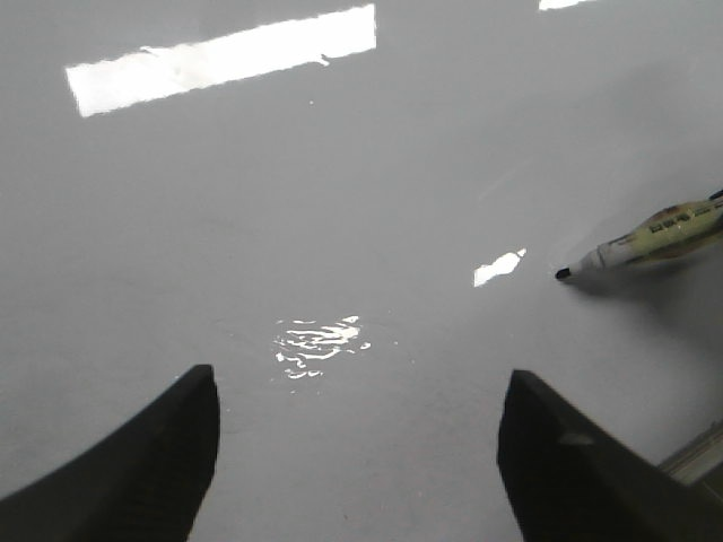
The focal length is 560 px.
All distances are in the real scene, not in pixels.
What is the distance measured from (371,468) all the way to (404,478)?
0.02 meters

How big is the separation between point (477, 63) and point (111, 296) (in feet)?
0.68

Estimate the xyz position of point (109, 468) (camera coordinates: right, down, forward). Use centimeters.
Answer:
(-3.4, 2.9, 7.5)

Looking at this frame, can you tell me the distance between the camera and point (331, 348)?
9.66 inches

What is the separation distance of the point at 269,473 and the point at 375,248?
0.350 ft

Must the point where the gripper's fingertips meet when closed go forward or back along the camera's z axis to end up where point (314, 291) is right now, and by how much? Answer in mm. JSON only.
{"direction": "forward", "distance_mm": 130}

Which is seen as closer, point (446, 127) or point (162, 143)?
point (162, 143)

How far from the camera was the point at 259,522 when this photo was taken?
8.98 inches

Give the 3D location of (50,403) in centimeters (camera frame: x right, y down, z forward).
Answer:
(-11.6, 5.8, 20.9)

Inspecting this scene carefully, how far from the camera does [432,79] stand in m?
0.28

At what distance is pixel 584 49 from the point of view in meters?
0.32

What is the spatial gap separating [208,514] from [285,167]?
147 millimetres

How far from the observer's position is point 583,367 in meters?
0.29

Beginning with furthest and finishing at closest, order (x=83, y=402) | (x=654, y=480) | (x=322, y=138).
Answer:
(x=322, y=138) → (x=83, y=402) → (x=654, y=480)

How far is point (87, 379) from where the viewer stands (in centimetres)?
21.4

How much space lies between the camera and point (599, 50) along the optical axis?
31.8 centimetres

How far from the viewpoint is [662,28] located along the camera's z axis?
1.100ft

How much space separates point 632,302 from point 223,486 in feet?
0.75

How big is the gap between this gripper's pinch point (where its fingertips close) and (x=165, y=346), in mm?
134

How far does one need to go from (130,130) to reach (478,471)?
0.21 m

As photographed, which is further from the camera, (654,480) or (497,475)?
(497,475)

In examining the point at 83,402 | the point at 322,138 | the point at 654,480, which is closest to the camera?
the point at 654,480

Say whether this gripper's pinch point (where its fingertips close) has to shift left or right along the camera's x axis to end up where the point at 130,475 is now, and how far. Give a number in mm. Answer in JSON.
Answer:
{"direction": "left", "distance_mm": 30}

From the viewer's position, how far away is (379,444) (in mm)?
246

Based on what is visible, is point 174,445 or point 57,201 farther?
point 57,201

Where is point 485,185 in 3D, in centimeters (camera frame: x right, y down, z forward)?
(6.2, -3.2, 28.3)

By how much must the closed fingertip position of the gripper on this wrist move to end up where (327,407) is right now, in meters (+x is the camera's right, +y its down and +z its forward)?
(-0.015, 0.036, 0.125)
